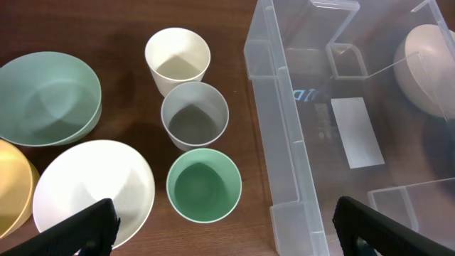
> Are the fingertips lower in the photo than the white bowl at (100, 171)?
yes
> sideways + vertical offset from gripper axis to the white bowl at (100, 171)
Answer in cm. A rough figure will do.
left 16 centimeters; down 10 centimeters
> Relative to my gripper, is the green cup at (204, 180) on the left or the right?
left
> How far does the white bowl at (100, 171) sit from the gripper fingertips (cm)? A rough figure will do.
approx. 25 centimeters
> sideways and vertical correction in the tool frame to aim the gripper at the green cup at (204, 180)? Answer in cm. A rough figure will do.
left 3 centimeters; down 13 centimeters
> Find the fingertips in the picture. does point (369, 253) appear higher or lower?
lower
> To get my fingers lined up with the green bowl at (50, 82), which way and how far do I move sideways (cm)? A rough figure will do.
left 24 centimeters
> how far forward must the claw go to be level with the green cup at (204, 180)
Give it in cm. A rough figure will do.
approx. 18 centimeters
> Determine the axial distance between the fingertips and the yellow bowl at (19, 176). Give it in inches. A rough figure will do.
approx. 6 inches
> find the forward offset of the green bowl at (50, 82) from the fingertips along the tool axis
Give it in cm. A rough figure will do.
approx. 23 centimeters
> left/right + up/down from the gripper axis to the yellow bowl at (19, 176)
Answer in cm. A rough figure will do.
left 25 centimeters; down 10 centimeters
